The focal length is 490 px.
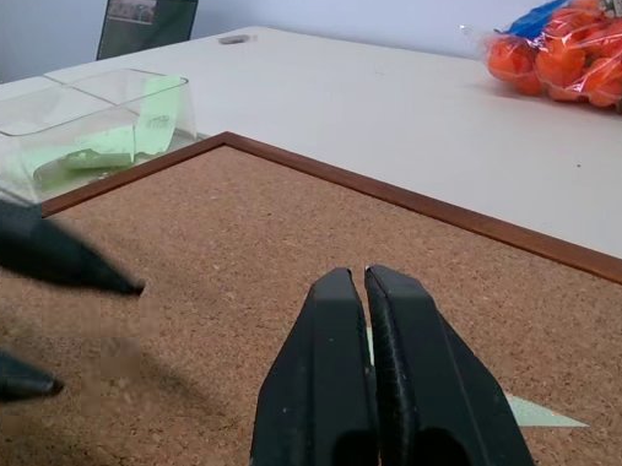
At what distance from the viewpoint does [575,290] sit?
21.5 cm

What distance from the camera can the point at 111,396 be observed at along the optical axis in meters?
0.18

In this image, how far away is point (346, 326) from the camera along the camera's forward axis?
0.07 m

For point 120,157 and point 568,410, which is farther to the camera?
point 120,157

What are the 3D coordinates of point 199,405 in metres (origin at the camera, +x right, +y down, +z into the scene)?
(-0.040, 0.062, 0.171)

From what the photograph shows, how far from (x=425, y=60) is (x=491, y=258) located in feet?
1.49

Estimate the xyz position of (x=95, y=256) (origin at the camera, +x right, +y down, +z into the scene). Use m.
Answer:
(-0.067, 0.008, 0.150)

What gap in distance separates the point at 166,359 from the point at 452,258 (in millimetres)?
141

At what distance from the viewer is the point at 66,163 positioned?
35.3 cm

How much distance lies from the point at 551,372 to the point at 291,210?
6.43 inches

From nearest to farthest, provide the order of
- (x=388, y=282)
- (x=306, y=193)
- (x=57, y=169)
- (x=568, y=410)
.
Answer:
(x=388, y=282)
(x=568, y=410)
(x=306, y=193)
(x=57, y=169)

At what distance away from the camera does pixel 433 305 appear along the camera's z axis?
79 mm

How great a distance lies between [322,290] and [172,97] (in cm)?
33.8

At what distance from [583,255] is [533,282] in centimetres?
3.6

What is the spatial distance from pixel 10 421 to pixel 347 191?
210mm

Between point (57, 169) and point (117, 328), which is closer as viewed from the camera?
point (117, 328)

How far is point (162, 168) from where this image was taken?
34.9 centimetres

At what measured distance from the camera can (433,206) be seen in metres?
0.28

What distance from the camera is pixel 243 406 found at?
0.557 ft

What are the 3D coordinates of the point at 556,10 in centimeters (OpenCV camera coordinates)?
(23.0, -20.9, 45.2)

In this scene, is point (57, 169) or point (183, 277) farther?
point (57, 169)

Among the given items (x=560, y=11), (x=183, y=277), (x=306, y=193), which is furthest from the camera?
(x=560, y=11)

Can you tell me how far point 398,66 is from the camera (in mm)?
605
